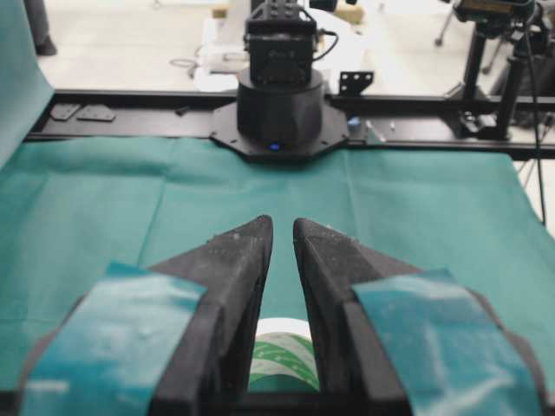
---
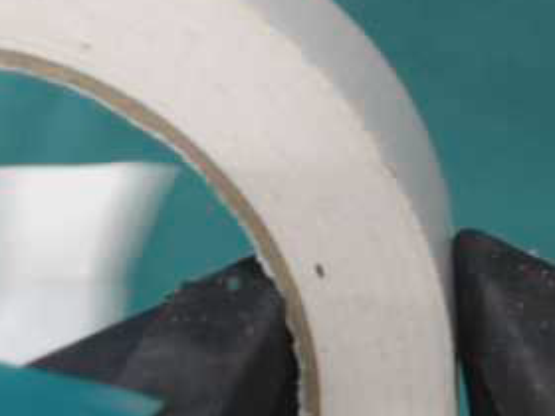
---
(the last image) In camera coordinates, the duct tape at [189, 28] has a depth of twelve centimetres.
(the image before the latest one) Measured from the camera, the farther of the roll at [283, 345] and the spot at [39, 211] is the spot at [39, 211].
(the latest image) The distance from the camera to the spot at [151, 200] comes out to thirty-eight centimetres.
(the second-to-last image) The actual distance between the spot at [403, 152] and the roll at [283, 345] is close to forty centimetres.
